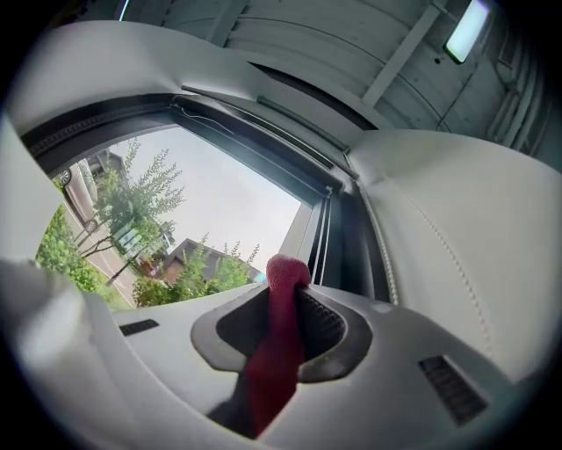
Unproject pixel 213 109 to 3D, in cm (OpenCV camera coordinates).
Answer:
(-22.1, -35.1, 31.7)

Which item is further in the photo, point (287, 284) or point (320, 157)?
point (320, 157)

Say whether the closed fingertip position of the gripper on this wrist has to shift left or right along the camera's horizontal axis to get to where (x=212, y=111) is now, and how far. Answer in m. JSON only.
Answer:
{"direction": "left", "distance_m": 0.215}

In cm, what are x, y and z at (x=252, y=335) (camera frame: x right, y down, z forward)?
(-2.2, 8.1, 7.5)

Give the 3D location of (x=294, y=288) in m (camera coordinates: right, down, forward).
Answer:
(0.009, 0.054, 0.098)

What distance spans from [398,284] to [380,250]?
56mm

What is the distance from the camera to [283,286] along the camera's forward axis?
97 mm

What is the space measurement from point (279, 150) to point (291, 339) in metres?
0.381

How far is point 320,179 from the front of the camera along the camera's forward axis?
344 millimetres

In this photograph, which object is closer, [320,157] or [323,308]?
[323,308]

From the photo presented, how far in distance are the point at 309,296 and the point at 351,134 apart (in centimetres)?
107.5

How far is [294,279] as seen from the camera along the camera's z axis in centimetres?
10.1

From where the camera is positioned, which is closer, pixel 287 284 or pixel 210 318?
pixel 210 318

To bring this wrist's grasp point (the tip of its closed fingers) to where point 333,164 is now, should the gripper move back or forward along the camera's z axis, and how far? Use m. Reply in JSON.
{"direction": "forward", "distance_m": 0.260}

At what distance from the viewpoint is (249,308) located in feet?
0.245

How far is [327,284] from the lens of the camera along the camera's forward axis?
141 millimetres

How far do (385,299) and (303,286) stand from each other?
0.097 metres

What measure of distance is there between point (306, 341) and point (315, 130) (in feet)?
3.366

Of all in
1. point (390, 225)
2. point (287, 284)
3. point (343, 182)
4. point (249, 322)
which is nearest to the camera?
point (249, 322)

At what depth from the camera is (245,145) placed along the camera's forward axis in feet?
1.074

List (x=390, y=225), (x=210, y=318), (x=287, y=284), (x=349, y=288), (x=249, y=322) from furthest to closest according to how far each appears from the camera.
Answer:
(x=390, y=225) → (x=349, y=288) → (x=287, y=284) → (x=249, y=322) → (x=210, y=318)

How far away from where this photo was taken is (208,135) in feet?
1.145

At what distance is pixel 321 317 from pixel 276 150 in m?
0.368

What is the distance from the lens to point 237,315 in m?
0.064

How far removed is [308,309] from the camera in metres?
0.083

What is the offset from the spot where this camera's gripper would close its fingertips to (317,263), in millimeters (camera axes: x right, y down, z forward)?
(54, 7, 70)

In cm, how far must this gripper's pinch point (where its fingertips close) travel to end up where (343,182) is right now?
35.5
